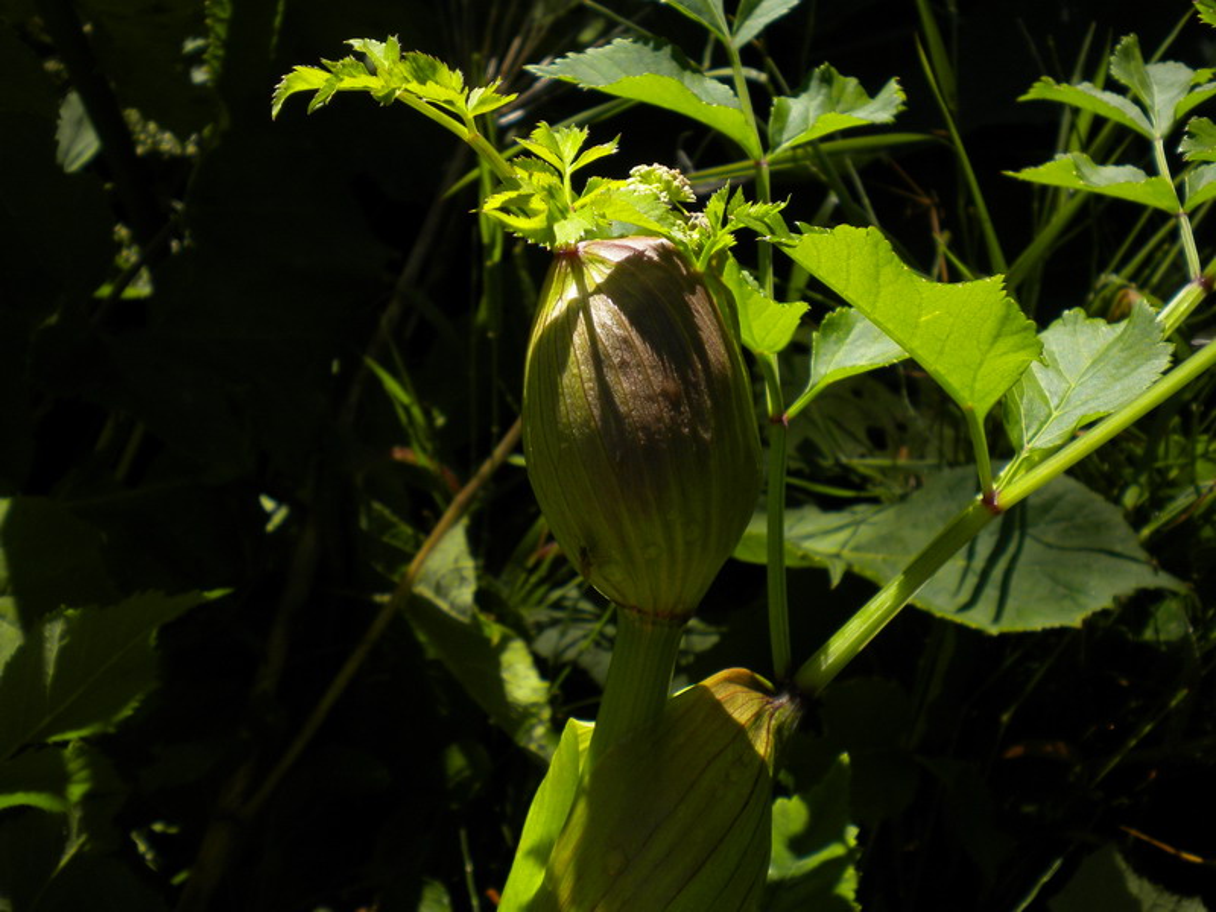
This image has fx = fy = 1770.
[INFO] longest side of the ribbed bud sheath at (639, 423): 7.5 cm
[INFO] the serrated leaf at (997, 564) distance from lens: 51.3 cm
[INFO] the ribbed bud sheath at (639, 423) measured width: 4.5 cm
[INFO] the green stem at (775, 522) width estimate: 0.3 cm
